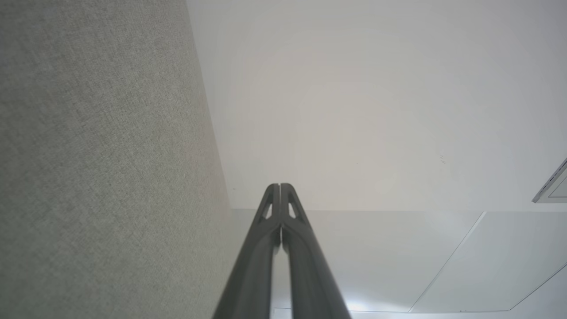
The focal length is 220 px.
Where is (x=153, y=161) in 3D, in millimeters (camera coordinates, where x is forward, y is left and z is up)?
(201, 123, -11)

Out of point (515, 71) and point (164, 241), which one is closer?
point (164, 241)

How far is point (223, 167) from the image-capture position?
712 millimetres

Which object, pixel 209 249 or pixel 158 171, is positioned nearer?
pixel 158 171

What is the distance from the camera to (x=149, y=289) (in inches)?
7.68

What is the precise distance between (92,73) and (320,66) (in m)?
0.448

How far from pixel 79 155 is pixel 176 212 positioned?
131 mm

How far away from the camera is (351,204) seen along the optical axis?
2.404ft

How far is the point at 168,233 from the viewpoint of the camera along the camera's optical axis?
0.224 meters

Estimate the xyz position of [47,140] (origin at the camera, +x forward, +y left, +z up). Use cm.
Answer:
(11.1, 12.9, 0.5)

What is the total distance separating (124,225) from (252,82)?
44.7cm

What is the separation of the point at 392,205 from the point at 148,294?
0.718 meters

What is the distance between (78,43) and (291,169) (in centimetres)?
59.0

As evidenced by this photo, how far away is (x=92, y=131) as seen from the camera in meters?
0.138

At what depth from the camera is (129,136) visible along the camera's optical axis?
0.171 metres

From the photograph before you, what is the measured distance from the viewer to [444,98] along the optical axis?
50.2cm

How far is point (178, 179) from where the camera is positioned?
0.246m

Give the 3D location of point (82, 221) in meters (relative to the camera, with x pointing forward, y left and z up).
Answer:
(0.131, 0.128, -0.046)

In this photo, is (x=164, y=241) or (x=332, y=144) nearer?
(x=164, y=241)

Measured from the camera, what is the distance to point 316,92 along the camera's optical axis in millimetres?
539

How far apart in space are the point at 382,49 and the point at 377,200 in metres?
0.470

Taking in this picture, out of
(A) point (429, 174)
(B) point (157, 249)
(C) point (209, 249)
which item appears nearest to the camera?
(B) point (157, 249)

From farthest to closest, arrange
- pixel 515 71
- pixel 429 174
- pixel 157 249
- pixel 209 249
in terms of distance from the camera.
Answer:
pixel 429 174 → pixel 515 71 → pixel 209 249 → pixel 157 249
